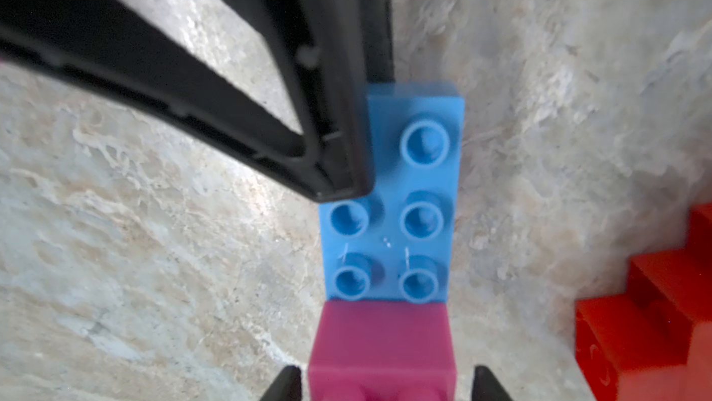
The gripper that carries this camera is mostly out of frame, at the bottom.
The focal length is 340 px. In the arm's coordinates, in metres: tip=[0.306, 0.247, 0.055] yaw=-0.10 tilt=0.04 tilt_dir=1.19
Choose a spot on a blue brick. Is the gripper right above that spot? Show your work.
Blue brick: pixel (422, 180)
Spot straight below the gripper: (394, 280)
Gap right in the image: about 0.005 m
Gap up in the image: about 0.058 m
Image right, in the arm's axes = (cos(yaw), sin(yaw)) = (cos(-0.10), sin(-0.10)) = (0.995, -0.100)
Image up, in the arm's axes = (-sin(yaw), cos(yaw)) = (0.100, 0.995)
Move = gap right * image right + gap up * image up = 0.005 * (0.995, -0.100) + 0.058 * (0.100, 0.995) = (0.011, 0.057) m
Goal = tip + move = (0.306, 0.247) + (0.011, 0.057) = (0.317, 0.304) m
Distance to move = sqrt(0.011^2 + 0.057^2) = 0.058 m
Lined up (within 0.02 m)? 0.058 >= 0.02, so no
